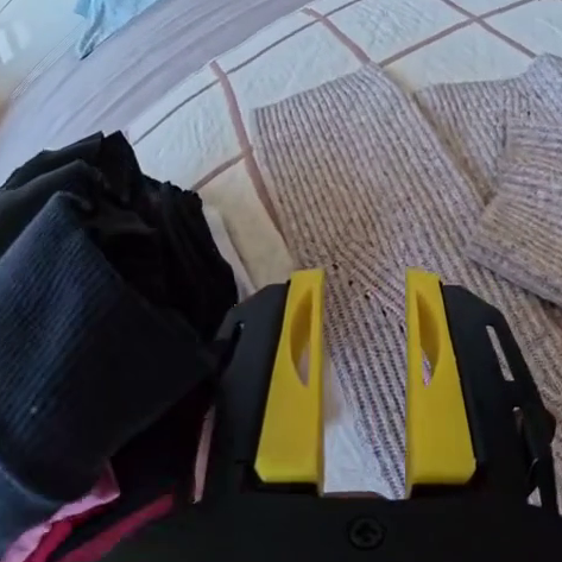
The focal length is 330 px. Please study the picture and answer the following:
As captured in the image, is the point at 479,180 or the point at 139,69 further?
the point at 139,69

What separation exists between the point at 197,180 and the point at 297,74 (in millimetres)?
201

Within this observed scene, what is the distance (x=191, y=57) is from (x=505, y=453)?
0.735 m

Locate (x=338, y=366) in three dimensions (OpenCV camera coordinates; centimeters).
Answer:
(4.3, 6.7, 25.3)

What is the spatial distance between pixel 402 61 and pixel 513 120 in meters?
0.181

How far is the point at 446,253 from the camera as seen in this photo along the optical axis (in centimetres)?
23.9

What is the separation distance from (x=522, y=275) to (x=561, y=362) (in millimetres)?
71

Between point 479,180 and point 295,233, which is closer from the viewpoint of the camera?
point 479,180

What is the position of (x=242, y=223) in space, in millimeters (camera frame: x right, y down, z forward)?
(-40, -59, 347)

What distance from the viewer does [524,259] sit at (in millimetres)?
195

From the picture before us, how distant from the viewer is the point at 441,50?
0.335 meters

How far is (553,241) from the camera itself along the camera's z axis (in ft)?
0.618

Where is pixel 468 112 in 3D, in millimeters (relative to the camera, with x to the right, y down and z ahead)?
(178, -169, 269)

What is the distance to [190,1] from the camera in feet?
2.511

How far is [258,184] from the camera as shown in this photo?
35.9 centimetres

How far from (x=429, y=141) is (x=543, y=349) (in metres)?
0.209

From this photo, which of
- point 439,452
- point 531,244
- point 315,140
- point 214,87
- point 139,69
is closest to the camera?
point 439,452

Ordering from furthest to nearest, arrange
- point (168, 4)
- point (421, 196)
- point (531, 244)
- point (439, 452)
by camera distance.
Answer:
point (168, 4) > point (421, 196) > point (531, 244) > point (439, 452)

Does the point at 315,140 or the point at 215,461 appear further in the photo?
the point at 315,140

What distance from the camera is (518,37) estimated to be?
0.296 meters

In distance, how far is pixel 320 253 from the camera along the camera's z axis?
29.4cm

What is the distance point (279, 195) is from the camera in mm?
338

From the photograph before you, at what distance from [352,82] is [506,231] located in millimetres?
267
